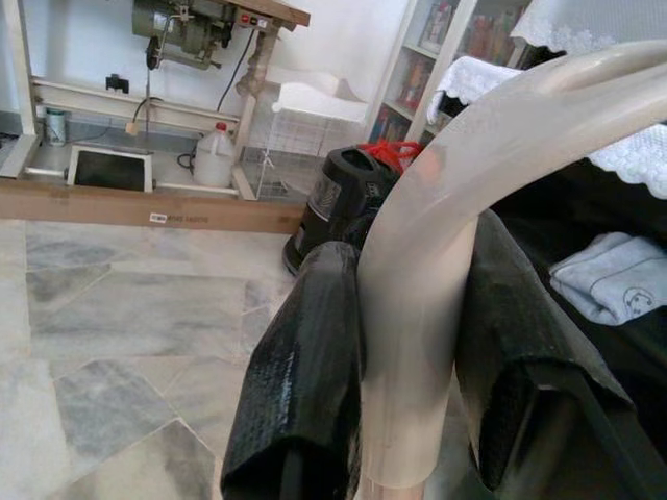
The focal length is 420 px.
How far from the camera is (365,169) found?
1.213 metres

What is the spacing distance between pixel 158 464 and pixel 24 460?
20.7cm

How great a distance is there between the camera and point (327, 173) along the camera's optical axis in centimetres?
120.6

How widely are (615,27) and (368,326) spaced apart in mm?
1362

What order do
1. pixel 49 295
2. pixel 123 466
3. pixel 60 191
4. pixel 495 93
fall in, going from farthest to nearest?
pixel 60 191 → pixel 49 295 → pixel 123 466 → pixel 495 93

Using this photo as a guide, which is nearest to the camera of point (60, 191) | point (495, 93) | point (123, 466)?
point (495, 93)

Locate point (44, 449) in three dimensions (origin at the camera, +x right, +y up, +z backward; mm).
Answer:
(-498, -350, -714)

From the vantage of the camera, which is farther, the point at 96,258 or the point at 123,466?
the point at 96,258

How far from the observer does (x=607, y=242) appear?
79.5 cm

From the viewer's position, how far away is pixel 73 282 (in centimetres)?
102.8

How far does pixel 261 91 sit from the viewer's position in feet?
5.094

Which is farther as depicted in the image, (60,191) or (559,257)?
(60,191)

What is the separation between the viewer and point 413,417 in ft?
0.295

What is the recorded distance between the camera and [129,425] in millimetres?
787

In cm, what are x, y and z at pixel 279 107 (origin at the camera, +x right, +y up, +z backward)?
(-18.6, 45.1, -138.1)

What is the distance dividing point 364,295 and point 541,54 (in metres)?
1.476

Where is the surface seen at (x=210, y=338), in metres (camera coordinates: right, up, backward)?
(-0.305, -0.226, -1.010)

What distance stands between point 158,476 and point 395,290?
0.837 meters

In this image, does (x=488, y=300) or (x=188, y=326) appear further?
(x=188, y=326)

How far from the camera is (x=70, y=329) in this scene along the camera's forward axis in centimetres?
91.4

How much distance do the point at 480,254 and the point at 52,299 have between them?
1.130 metres

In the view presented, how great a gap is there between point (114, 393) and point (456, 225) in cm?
94.0

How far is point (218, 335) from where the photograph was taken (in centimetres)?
102.3
